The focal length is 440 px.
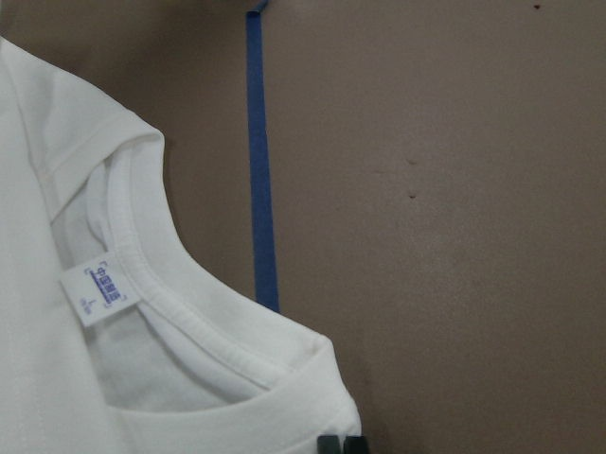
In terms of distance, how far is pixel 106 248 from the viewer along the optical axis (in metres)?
0.211

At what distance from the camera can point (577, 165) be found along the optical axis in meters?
0.222

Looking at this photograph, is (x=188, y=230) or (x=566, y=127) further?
(x=566, y=127)

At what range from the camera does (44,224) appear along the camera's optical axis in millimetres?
216

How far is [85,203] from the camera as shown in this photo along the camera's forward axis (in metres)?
0.224

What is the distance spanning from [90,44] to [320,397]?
270 millimetres

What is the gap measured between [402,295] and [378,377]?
37mm

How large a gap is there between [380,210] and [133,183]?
0.129m

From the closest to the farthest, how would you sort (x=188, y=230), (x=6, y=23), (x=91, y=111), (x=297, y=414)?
(x=297, y=414), (x=188, y=230), (x=91, y=111), (x=6, y=23)

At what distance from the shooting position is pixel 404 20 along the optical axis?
28.8 cm

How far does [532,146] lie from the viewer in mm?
230

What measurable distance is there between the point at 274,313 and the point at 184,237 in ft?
0.200

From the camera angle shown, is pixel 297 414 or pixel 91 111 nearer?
pixel 297 414

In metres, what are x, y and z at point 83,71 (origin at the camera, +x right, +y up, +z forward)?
(-0.141, 0.099, 0.279)

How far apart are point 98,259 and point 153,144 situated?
7.2 centimetres

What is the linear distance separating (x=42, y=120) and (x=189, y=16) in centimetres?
12.0

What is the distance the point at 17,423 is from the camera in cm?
16.6

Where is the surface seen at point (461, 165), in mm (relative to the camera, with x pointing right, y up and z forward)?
(81, 31, 226)

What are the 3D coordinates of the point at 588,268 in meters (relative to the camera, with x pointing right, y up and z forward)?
(0.126, -0.019, 0.194)

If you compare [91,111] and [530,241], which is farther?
[91,111]

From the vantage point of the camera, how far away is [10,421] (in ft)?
0.547

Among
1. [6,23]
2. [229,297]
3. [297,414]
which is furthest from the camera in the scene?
[6,23]

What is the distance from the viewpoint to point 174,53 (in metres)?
0.283
